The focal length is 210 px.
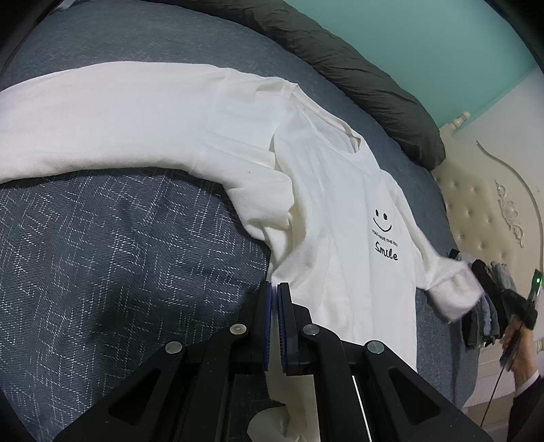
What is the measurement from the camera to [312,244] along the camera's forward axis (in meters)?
0.131

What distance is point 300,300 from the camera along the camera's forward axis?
0.125 metres

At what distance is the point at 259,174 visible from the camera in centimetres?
13.9

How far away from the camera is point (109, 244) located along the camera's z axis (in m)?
0.088

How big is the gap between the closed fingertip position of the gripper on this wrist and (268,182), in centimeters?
6.8

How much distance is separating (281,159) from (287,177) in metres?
0.024

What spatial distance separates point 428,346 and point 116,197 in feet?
1.483

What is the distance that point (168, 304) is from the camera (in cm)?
9.9

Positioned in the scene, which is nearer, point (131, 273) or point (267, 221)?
point (131, 273)

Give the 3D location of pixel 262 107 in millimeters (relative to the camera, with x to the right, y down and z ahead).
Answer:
(-10, -137, 206)

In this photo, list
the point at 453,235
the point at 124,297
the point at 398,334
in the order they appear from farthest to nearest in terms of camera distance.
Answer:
the point at 453,235 > the point at 398,334 > the point at 124,297

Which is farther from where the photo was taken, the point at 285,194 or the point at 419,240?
the point at 419,240

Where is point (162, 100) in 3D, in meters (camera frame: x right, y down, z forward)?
(-0.089, -0.107, 0.133)

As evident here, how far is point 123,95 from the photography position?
112 millimetres

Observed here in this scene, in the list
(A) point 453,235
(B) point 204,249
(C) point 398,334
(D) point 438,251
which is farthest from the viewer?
(A) point 453,235

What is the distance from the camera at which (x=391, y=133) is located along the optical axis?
0.696m

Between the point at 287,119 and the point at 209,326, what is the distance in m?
0.225

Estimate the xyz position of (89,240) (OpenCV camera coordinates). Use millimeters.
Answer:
(-97, 5, 82)

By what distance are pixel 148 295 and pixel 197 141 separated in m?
0.105

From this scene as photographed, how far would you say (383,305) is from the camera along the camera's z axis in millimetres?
195

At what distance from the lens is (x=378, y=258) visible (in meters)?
0.226

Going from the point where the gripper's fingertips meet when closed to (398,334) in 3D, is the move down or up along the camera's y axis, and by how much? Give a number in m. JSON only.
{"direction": "down", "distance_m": 0.083}

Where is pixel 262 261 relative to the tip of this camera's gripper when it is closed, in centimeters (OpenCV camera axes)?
(-0.6, -1.4, 1.3)

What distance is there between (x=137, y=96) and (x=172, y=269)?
0.466 feet

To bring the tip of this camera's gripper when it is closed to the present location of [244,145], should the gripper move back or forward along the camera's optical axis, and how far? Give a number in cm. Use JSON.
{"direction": "forward", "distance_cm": 2.6}

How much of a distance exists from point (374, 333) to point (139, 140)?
0.805 feet

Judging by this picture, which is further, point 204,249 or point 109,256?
point 204,249
